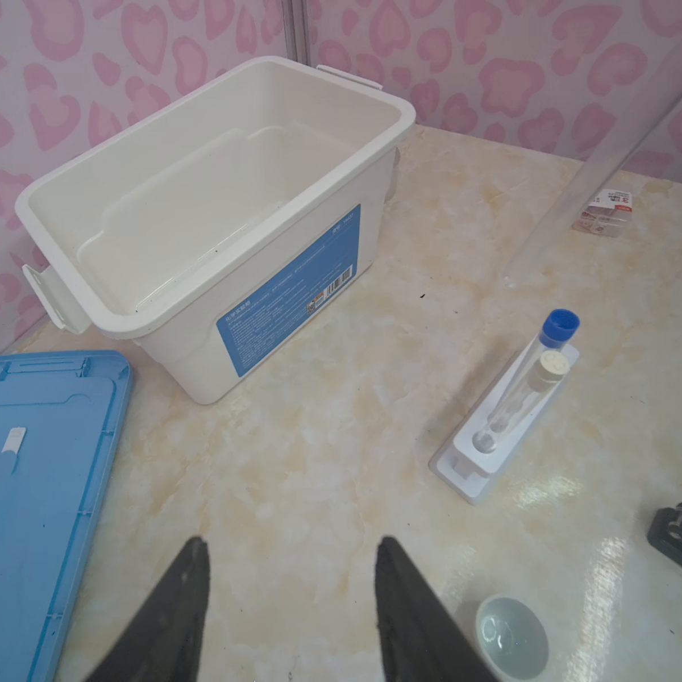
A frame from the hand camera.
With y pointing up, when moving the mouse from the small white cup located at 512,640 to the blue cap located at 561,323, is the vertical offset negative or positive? positive
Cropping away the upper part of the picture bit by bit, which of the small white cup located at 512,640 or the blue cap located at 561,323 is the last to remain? the small white cup
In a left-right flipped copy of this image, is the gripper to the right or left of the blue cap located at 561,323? right
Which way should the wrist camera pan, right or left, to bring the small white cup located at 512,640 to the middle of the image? right
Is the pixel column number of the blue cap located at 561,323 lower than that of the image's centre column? no
